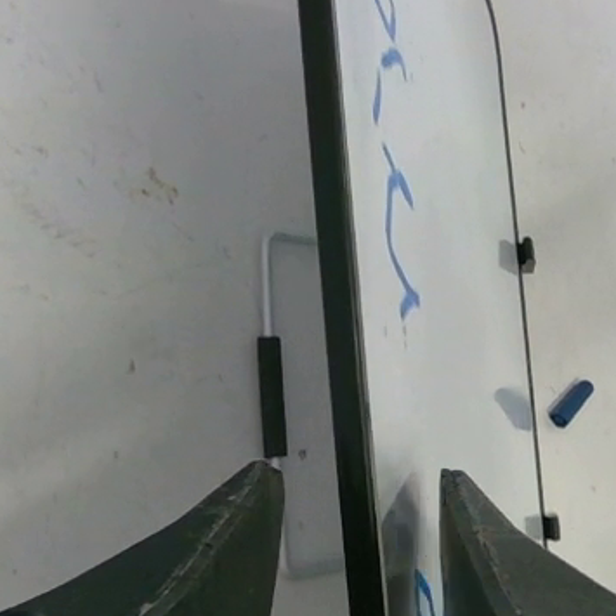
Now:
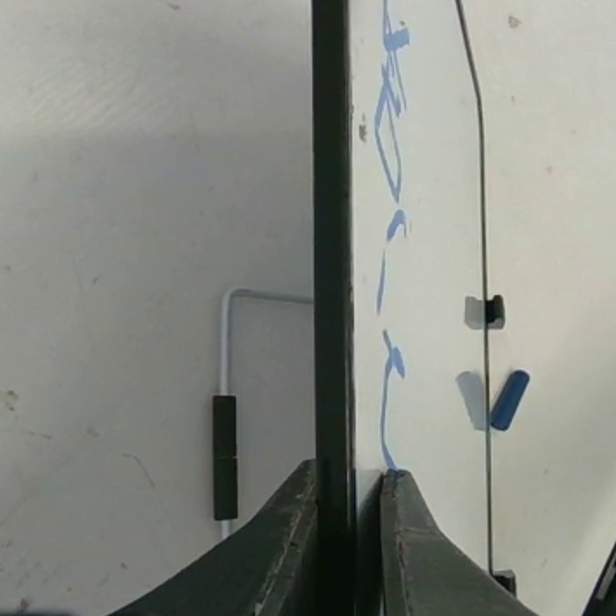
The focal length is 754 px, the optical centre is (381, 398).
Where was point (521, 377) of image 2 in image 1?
[585, 387]
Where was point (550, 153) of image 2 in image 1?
out of view
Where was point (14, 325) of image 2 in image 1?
[192, 140]
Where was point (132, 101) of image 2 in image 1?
hidden
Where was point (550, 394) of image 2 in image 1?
[607, 420]
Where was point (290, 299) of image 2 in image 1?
hidden
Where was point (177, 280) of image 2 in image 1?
hidden
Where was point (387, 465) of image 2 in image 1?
moved
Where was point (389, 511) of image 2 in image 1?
on the gripper
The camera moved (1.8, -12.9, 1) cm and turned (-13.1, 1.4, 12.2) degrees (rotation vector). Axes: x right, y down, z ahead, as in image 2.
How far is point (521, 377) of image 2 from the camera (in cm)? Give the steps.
In image 1: (585, 387)
Lens distortion: small
Without the rotation = (585, 387) rotated by (13.1, -1.4, -12.2) degrees = (547, 170)
Disparity in y = 170 - 377 = -207 px
Pixels from centre = 170 - 398 = -228 px
Depth = (focal length · move down - pixels from centre · move ahead) / disparity = (754 · (-12.9) - (-228) · 1) / (-207) = (-9726.6 - (-228)) / (-207) = -9498.6 / (-207) = 45.9 cm
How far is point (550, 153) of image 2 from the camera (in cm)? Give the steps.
In image 1: out of view, so can't triangulate
Depth by eye ≈ 50.5 cm
